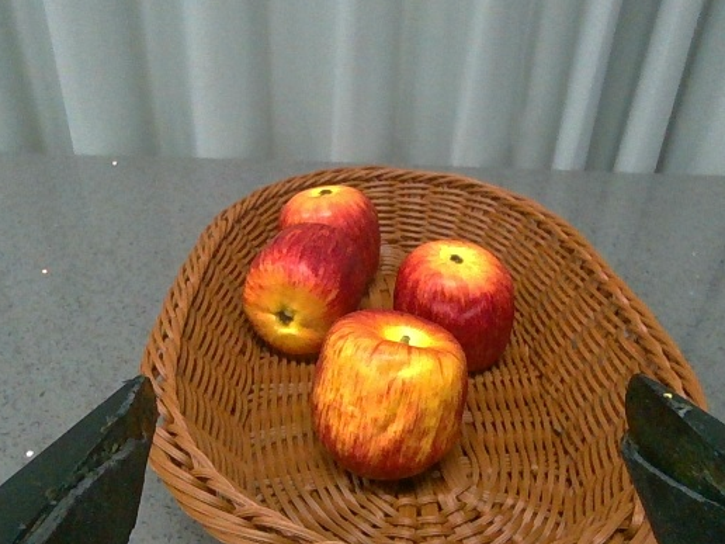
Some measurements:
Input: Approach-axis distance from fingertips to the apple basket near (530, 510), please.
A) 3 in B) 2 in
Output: A) 3 in
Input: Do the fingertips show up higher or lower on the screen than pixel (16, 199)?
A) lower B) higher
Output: A) lower
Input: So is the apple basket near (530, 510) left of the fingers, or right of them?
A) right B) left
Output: A) right
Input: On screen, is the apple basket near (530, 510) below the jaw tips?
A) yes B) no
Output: A) yes
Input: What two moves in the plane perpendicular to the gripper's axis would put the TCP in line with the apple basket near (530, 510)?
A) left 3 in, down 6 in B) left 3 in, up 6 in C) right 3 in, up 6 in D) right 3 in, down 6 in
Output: D) right 3 in, down 6 in
